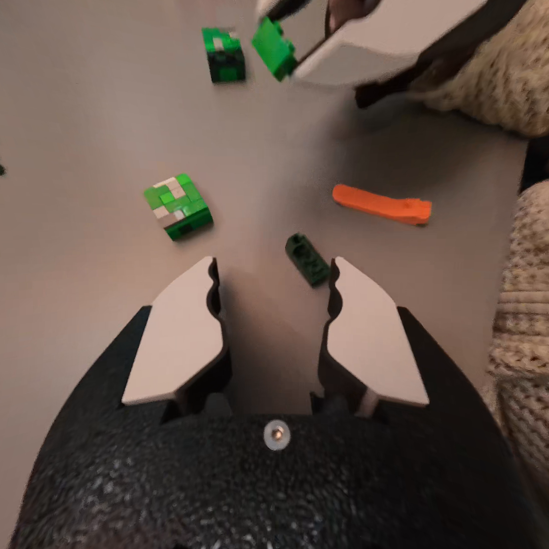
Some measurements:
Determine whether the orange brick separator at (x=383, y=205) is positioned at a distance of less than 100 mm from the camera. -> No.
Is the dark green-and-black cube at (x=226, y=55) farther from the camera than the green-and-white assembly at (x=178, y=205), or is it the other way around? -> The dark green-and-black cube.
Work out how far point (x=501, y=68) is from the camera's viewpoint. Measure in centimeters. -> Approx. 18.3 cm.
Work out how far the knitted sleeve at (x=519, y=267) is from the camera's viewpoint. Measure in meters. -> Approx. 0.175 m.
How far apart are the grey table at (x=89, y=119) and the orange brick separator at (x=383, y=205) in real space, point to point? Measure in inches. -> Approx. 9.9 in.
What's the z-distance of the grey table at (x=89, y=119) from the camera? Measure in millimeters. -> Approx. 193 mm.
